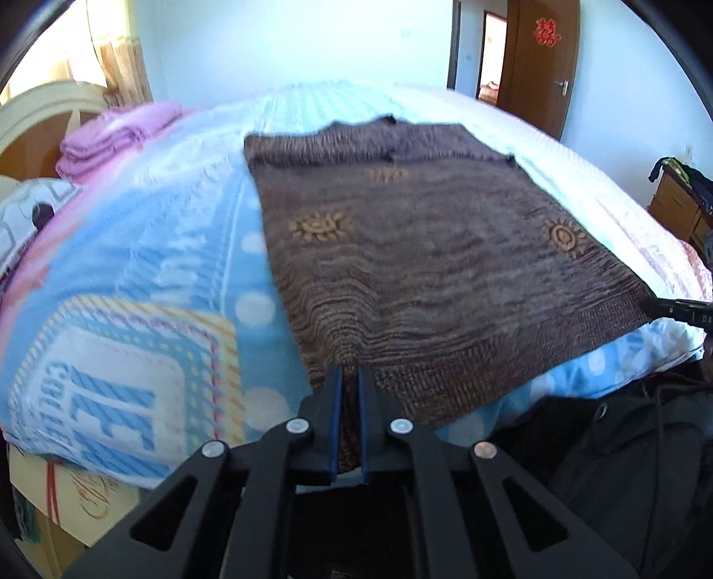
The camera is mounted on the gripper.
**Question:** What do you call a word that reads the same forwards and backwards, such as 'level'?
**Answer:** It's called a palindrome.

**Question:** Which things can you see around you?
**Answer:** I can see a bed with a blue patterned sheet, a brown piece of fabric, a folded pink quilt, a pillow, a curtain, an open door with a red decoration, a wooden piece of furniture and two grippers.

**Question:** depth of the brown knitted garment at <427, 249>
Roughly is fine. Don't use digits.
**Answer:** Twenty-three centimetres.

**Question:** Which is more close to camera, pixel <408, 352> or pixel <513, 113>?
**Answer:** Pixel <408, 352>.

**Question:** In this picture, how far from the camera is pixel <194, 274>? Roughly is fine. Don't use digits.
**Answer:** Twenty-one centimetres.

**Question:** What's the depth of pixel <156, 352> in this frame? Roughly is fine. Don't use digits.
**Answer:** Seventeen centimetres.

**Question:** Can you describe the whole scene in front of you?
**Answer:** I'm looking at a bedroom with a large bed covered in a pale blue patterned sheet, and a dark brown piece of knitted-looking fabric is spread out on it. My gripper's dark jaws are at the bottom of the view, and another gripper reaches in from the right to the fabric's corner. Behind the bed are light-coloured walls and an open brown door with a red decoration.

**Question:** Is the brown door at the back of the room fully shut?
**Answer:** No, it's standing open.

